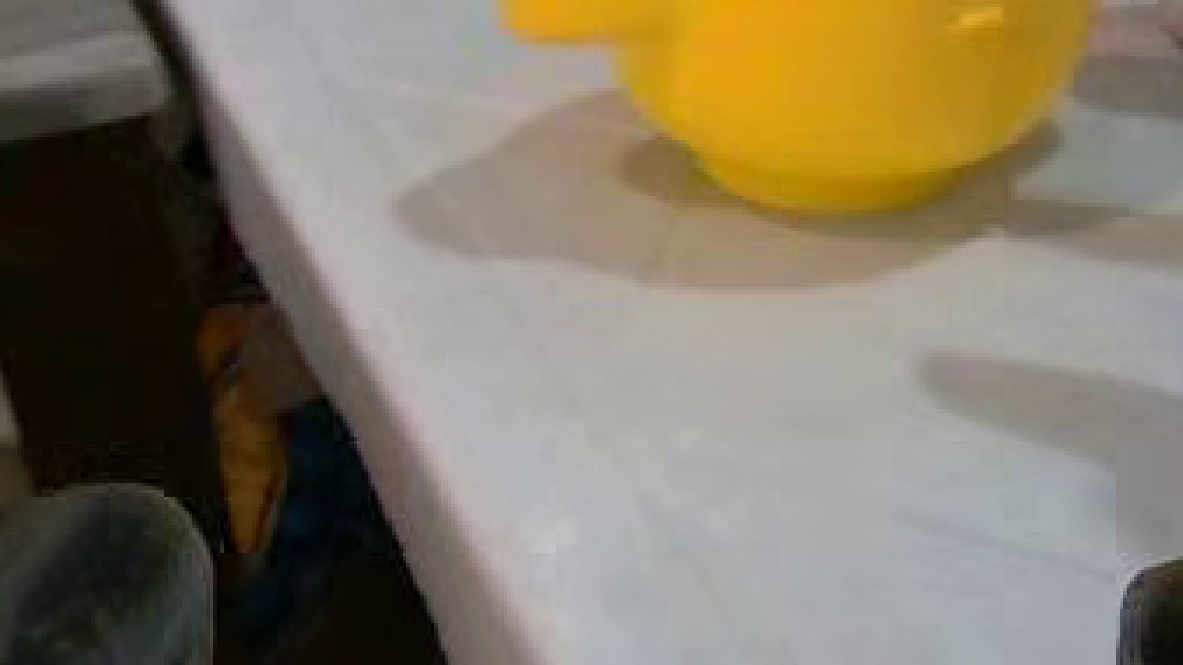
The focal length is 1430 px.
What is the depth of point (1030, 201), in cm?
30.9
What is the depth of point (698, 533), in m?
0.23
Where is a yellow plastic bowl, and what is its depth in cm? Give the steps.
Pixel: (841, 15)
Opposite edges: (512, 26), (1086, 26)
Size in the image = 1086 - 512 = 574 px
Actual size ≈ 11.0 cm
Depth = focal length * actual size / size in the image = 1430 * 11.0 / 574 = 27.4 cm
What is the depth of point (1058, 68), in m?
0.28
